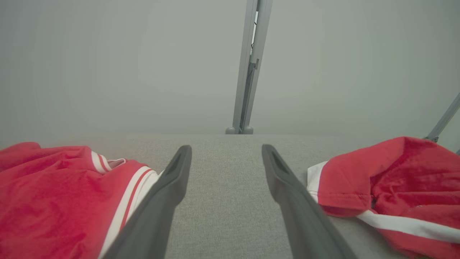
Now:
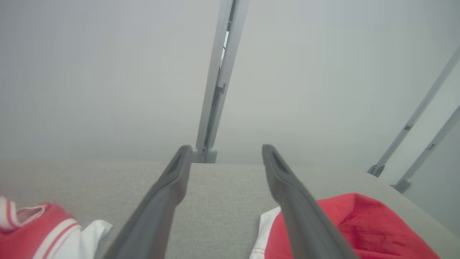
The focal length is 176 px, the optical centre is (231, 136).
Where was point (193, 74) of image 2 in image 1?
[227, 53]
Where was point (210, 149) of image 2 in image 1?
[246, 127]
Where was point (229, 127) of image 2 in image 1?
[264, 104]
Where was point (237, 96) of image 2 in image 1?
[270, 70]
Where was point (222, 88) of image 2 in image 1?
[255, 64]
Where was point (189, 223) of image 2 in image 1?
[242, 175]
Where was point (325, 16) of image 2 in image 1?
out of view
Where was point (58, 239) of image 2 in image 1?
[142, 177]
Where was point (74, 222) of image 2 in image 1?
[149, 168]
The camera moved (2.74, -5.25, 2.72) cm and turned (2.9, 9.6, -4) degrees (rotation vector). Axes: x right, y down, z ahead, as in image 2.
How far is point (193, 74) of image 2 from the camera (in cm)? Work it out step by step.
Match in image 1: (227, 53)
Lens distortion: small
With the camera's turn undone = (227, 53) rotated by (-2.9, -9.6, 4) degrees = (203, 61)
Shift in y = 61 - 74 = -13 px
Pixels from centre = 61 - 136 = -75 px
Depth = (focal length * move down - pixels from centre * move ahead) / shift = (176 * (-5.25) - (-75) * 2.72) / (-13) = (-924 - (-204)) / (-13) = -720 / (-13) = 55.4 cm
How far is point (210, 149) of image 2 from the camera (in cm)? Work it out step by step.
Match in image 1: (246, 127)
Lens distortion: small
With the camera's turn undone = (246, 127) rotated by (-2.9, -9.6, 4) degrees = (217, 136)
Shift in y = 136 - 149 = -13 px
Pixels from centre = 136 - 136 = 0 px
Depth = (focal length * move down - pixels from centre * move ahead) / shift = (176 * (-5.25) - 0 * 2.72) / (-13) = (-924 - 0) / (-13) = -924 / (-13) = 71.1 cm
